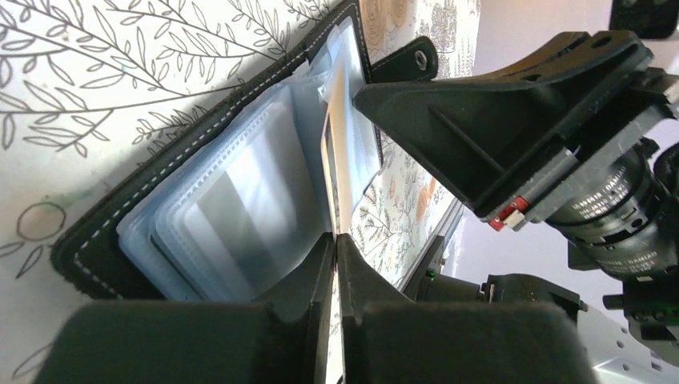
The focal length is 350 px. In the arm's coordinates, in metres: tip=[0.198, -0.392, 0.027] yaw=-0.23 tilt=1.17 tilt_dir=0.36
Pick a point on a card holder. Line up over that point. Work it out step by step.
Card holder: at (90, 260)
Spot straight below the gripper: (294, 229)
Gap right in the picture ≈ -0.086 m
Gap up in the picture ≈ 0.028 m (as if seen from straight overhead; perspective puts the point's pixel below the landing spot)
Picture right, in the arm's axes = (cos(yaw), sin(yaw)) = (cos(-0.23), sin(-0.23)) = (0.974, -0.228)
Picture up, in the arm's axes = (-sin(yaw), cos(yaw)) = (0.228, 0.974)
Move = gap right * picture right + gap up * picture up = -0.086 * (0.974, -0.228) + 0.028 * (0.228, 0.974) = (-0.077, 0.047) m
Target = tip + move = (0.198, -0.392) + (-0.077, 0.047) = (0.121, -0.345) m
Distance to move = sqrt((-0.077)^2 + 0.047^2) = 0.090 m
Lined up before the move (within 0.02 m)? 0.090 >= 0.02, so no
